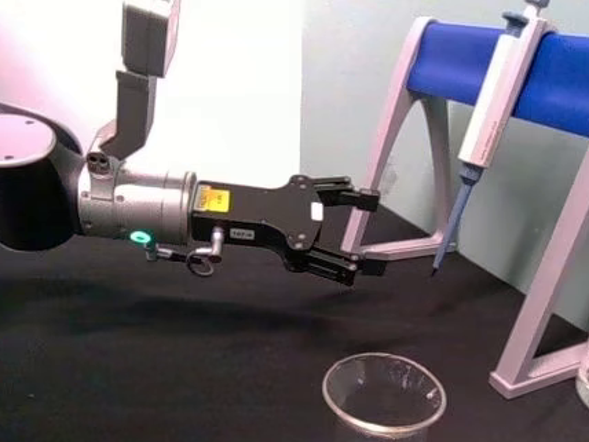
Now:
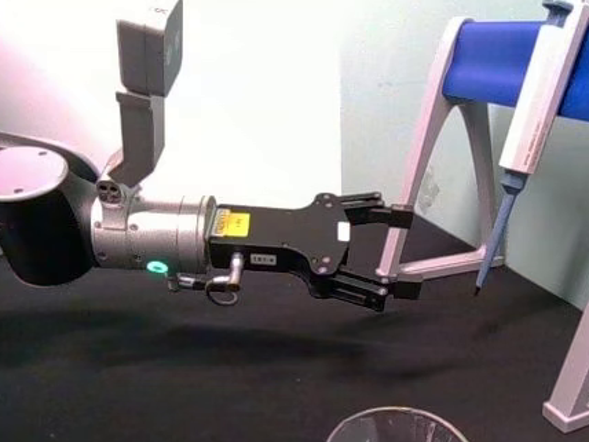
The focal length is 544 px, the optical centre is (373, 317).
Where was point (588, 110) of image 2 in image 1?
[538, 114]
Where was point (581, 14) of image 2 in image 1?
[535, 27]
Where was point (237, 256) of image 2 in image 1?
[218, 230]
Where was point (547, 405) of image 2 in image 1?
[493, 374]
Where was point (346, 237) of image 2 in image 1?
[319, 217]
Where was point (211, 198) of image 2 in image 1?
[193, 175]
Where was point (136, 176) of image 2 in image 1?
[126, 150]
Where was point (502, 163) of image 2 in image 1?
[462, 156]
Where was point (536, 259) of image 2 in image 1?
[486, 246]
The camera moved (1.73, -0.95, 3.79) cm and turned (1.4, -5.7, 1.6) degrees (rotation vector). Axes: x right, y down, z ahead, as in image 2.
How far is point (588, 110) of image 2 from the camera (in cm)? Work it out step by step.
Match in image 1: (538, 114)
Lens distortion: small
With the camera's turn undone = (538, 114) rotated by (-1.4, 5.7, -1.6) degrees = (592, 117)
Disparity in y = 117 − 110 = 7 px, too small to triangulate
Depth by eye ≈ 38.2 cm
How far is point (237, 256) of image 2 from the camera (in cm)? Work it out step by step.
Match in image 1: (218, 230)
Lens distortion: small
With the camera's turn undone = (218, 230) rotated by (-1.4, 5.7, -1.6) degrees = (273, 249)
Disparity in x = 273 − 237 = 36 px
Pixels from centre = 273 − 373 = -100 px
Depth = (focal length × move right − pixels from centre × move ahead) ÷ disparity = (544 × 1.73 − (-100) × 3.79) ÷ 36 = (941.12 − (-379)) ÷ 36 = 1320.12 ÷ 36 = 36.7 cm
